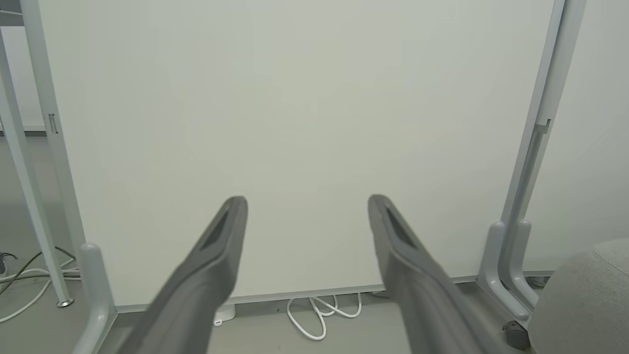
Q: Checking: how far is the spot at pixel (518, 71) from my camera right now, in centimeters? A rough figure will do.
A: It's about 68cm away.
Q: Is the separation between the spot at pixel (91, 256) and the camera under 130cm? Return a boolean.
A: true
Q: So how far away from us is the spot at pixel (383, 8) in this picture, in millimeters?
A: It's 596mm away.
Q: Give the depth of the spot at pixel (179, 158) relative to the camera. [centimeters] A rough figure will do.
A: It's 63cm away.
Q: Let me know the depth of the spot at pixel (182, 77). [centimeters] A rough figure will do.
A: Looks like 58cm.
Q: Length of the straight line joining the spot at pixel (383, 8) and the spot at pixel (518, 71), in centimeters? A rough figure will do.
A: About 33cm, straight-line.
